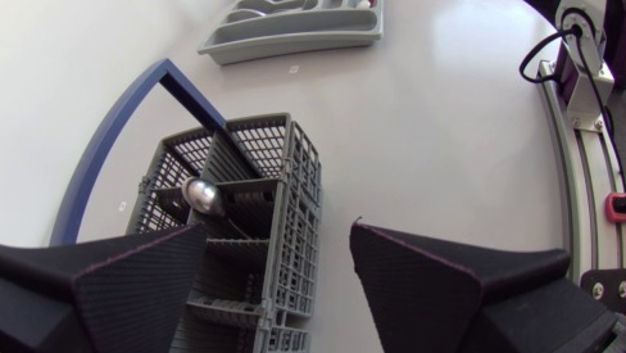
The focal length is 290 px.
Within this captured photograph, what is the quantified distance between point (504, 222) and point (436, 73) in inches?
9.04

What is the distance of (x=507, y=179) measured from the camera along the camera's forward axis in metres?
0.27

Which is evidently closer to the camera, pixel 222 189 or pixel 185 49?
pixel 222 189

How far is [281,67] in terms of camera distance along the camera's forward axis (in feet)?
1.59

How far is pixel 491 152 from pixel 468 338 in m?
0.30

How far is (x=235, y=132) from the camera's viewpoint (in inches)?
10.54

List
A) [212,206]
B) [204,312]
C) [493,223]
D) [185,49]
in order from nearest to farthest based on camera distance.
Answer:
[204,312], [212,206], [493,223], [185,49]

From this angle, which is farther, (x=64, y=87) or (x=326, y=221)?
(x=64, y=87)

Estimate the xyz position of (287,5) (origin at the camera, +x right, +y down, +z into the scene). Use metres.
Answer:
(-0.049, -0.397, 0.593)

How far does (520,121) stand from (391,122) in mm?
175

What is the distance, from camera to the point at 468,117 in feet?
1.06

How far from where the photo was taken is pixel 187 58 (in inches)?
25.10

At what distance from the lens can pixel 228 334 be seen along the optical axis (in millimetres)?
236

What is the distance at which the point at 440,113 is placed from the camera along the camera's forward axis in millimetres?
338

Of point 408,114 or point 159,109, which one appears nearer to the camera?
point 408,114

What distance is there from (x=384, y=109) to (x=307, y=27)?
25.9 cm

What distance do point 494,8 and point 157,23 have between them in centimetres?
88.4

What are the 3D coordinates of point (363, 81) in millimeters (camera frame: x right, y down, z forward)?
(76, -137, 405)

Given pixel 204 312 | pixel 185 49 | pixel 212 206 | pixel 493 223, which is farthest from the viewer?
pixel 185 49

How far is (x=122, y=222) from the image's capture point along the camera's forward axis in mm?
399

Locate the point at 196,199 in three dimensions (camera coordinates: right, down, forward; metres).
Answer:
(-0.091, 0.019, 0.215)

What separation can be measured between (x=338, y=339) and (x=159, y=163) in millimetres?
247

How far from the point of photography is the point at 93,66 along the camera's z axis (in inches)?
21.06
